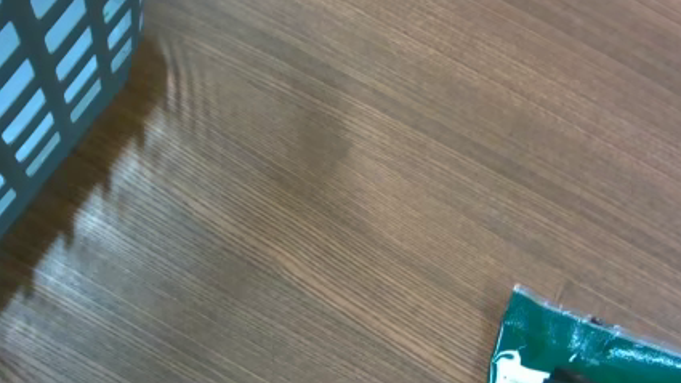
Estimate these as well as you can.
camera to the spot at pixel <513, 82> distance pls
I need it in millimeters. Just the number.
398
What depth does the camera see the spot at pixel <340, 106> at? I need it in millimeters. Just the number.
357
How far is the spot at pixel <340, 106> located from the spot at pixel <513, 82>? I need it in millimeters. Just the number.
133
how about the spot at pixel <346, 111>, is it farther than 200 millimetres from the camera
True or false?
True.
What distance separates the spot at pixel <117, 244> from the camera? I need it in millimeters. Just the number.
289
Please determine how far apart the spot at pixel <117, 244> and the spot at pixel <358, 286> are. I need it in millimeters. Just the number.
145
